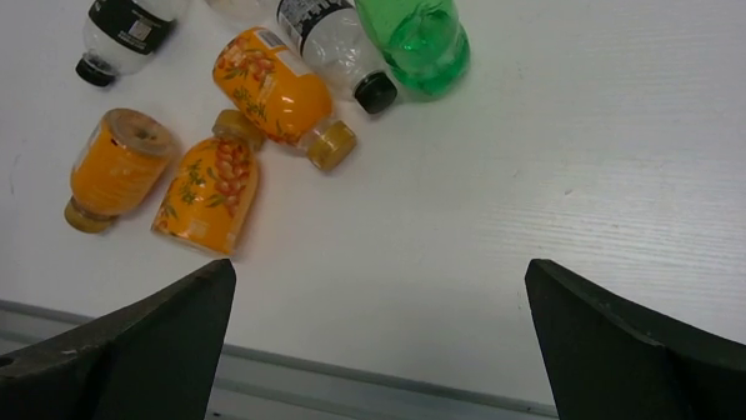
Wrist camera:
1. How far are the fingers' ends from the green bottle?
around 0.184 meters
